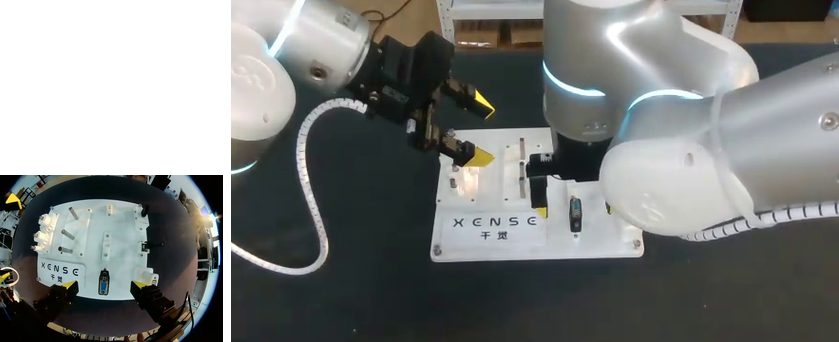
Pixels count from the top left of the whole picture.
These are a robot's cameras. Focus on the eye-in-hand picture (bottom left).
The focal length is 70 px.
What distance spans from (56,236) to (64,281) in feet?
0.387

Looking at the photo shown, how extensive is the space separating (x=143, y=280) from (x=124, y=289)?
2.03 inches

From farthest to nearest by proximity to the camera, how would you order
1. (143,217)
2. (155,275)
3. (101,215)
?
(101,215) → (143,217) → (155,275)

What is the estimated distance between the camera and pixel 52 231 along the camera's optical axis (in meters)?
0.152

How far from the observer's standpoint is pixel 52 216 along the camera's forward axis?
0.145m

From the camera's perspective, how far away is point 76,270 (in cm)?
14.8

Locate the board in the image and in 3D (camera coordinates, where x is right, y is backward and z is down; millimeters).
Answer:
(122, 227), at (33, -154, -65)

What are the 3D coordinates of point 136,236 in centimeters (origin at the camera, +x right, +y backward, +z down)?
(6.6, -15.2, -4.4)

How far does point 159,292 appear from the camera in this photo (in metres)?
0.061

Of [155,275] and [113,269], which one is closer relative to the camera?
[155,275]

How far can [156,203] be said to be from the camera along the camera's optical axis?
168 millimetres

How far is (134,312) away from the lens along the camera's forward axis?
146 millimetres

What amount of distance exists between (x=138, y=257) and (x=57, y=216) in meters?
0.242

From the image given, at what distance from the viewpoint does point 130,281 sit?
0.147m

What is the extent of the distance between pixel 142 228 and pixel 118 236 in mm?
62

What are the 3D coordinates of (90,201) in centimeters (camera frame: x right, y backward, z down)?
(-4.7, -15.9, -15.2)

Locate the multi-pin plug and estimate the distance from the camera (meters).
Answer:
[104,287], 0.105 meters

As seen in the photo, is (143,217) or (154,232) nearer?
(143,217)

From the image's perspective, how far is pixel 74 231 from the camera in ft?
0.495
